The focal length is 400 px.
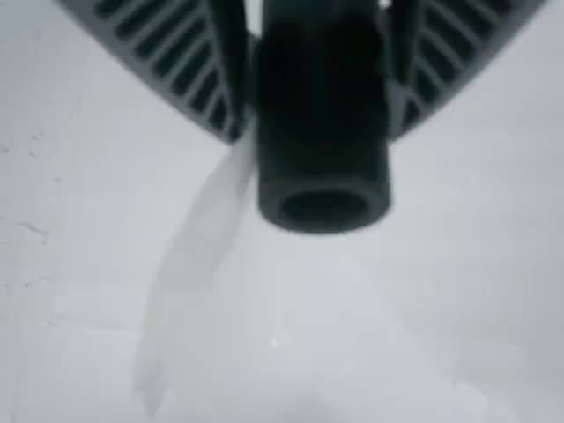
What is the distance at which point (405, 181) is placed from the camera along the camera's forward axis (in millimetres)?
235

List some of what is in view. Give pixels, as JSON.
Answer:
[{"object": "black sleeve", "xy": [322, 150]}]

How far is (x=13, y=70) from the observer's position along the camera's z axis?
0.238 metres

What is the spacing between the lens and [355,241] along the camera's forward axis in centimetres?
24.9

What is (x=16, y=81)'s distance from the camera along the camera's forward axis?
24.0cm
